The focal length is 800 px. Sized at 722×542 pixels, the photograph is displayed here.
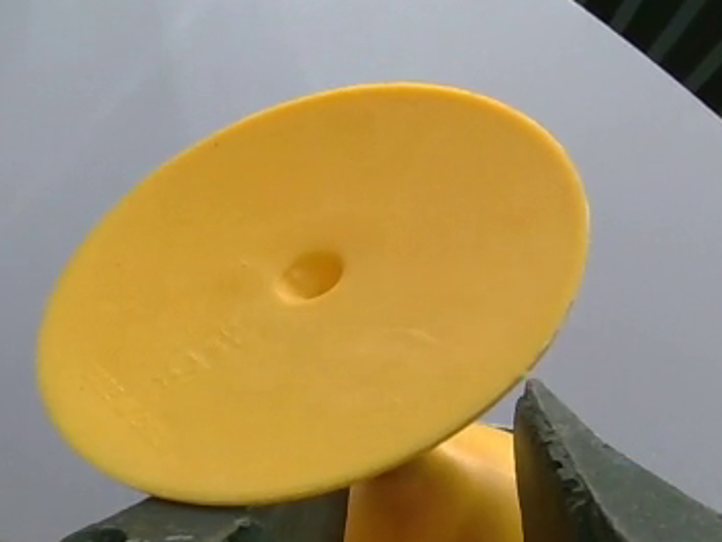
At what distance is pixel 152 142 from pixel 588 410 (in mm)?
408

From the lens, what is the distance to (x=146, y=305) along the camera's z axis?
0.12 metres

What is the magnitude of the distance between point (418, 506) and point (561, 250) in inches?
2.30

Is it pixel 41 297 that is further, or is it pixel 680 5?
pixel 680 5

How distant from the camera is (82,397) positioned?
10.7 cm

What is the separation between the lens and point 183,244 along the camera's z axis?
124 mm

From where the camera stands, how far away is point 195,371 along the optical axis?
105mm

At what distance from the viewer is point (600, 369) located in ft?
2.03

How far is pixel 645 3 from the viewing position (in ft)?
8.16

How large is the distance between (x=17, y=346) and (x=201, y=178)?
558 mm

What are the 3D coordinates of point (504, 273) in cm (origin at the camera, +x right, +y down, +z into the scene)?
(1.9, 0.0, 10.7)

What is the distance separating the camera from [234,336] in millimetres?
108

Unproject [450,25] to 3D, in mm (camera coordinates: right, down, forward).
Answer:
(76, -204, 671)

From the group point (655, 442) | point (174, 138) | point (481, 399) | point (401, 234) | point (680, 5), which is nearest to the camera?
point (481, 399)

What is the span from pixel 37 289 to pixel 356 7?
342mm

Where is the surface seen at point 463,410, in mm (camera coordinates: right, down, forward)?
(12, 16, 93)

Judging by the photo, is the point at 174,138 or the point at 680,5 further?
the point at 680,5

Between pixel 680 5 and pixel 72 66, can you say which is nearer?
pixel 72 66

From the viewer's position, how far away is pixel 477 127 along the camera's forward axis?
13.0cm

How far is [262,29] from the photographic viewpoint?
68.2cm

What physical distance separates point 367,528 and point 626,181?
1.853ft

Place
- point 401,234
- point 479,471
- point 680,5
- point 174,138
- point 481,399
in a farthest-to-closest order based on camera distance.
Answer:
1. point 680,5
2. point 174,138
3. point 479,471
4. point 401,234
5. point 481,399

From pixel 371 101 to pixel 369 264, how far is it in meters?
0.04
